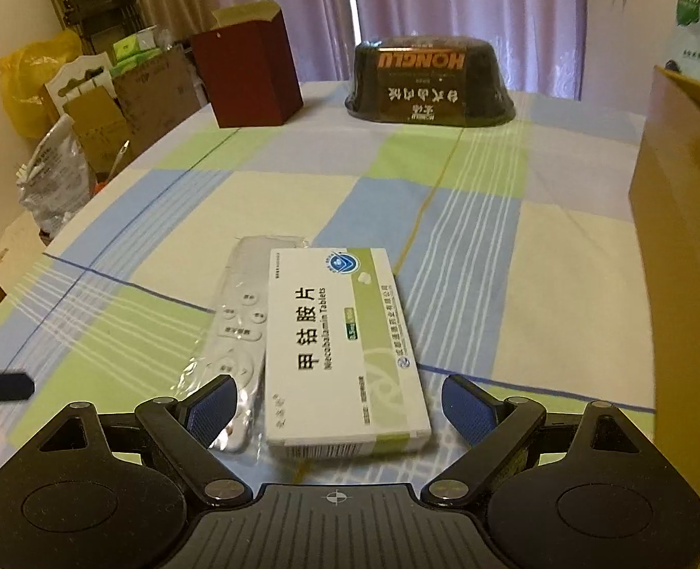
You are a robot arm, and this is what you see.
> What's farther from the viewpoint: the floor located at <23, 239> or the white remote control located at <235, 338>? Tell me briefly.
The floor is more distant.
> ok so point <79, 199> and point <202, 256>, which one is further away from the camera in this shot
Tell me briefly.
Looks like point <79, 199>.
> how far away is point <364, 268> from the camera in this shot
Tell me briefly.
Estimated at 218 mm.
> camera to point <110, 397> distance pls
Tell me briefly.
About 208 mm from the camera.
